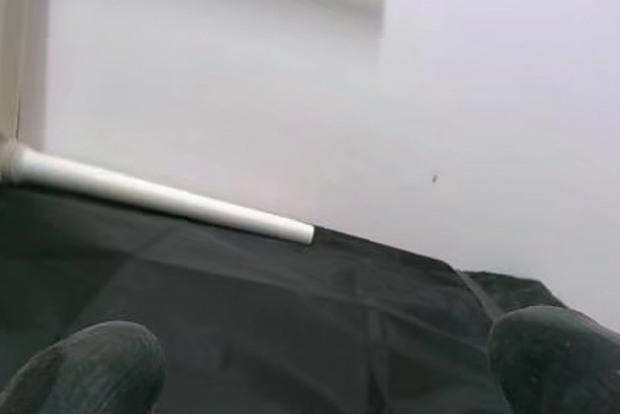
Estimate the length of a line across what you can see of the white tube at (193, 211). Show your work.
True size ≈ 36.8 cm
Endpoints: (5, 159), (307, 244)
Size in pixels = sqrt((307 - 5)^2 + (244 - 159)^2) = 314 px
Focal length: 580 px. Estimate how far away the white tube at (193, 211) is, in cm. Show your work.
Depth = focal length * true size / size in pixels = 580 * 36.8 / 314 = 68.0 cm
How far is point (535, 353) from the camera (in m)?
0.088
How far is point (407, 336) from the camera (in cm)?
55.7
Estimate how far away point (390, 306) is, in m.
0.635
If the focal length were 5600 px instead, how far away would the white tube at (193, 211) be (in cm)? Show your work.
Depth = focal length * true size / size in pixels = 5600 * 36.8 / 314 = 656.3 cm
